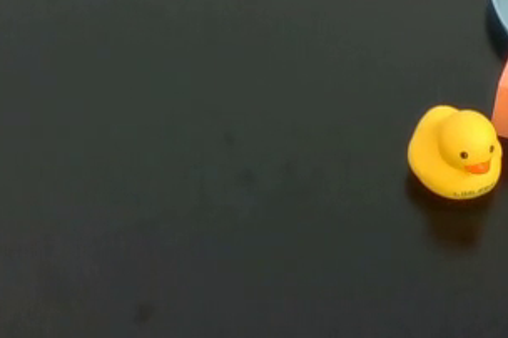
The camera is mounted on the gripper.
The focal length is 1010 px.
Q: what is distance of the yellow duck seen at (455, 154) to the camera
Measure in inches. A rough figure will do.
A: I'd estimate 19 in.
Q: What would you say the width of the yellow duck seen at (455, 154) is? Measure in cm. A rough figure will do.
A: Looks like 4 cm.
